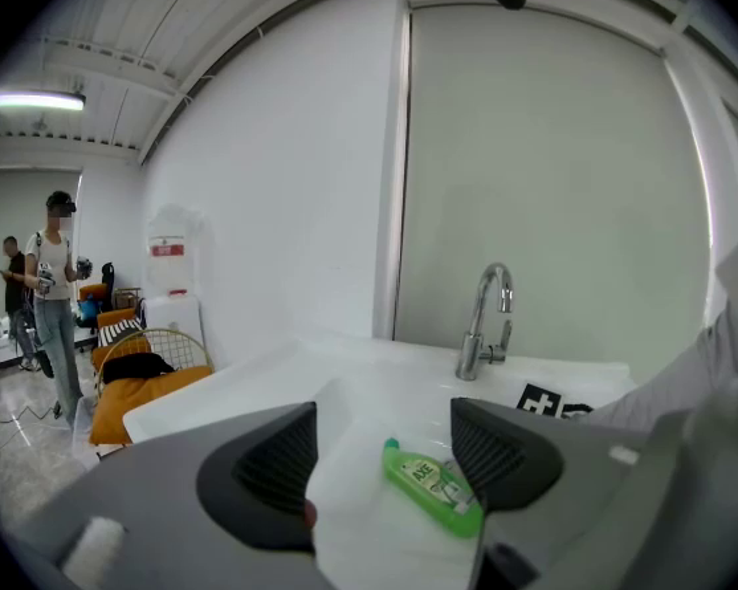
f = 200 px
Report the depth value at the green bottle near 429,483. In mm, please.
235 millimeters.
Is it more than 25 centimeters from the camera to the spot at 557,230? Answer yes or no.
Yes.
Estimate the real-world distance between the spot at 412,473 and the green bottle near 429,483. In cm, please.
3 centimeters.
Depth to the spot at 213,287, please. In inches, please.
34 inches.
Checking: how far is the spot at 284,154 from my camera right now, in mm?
628 millimeters.
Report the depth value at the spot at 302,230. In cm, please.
61 centimeters.
